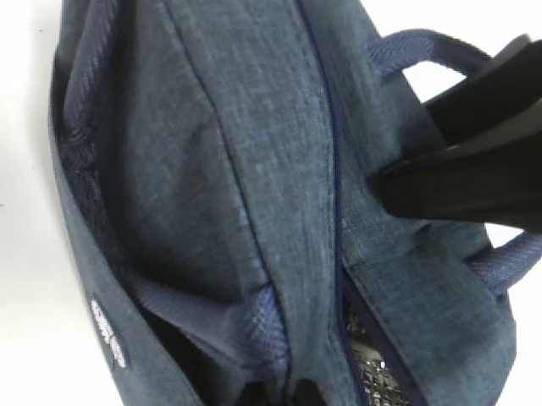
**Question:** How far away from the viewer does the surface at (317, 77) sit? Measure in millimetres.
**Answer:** 150 millimetres

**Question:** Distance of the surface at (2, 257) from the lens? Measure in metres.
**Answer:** 0.267 metres

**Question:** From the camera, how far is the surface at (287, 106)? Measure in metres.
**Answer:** 0.145 metres

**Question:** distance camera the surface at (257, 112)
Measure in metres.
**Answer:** 0.142 metres

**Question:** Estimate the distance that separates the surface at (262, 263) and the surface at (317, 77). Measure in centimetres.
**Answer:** 6.9 centimetres

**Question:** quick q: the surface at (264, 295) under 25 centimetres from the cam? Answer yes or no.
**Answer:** yes

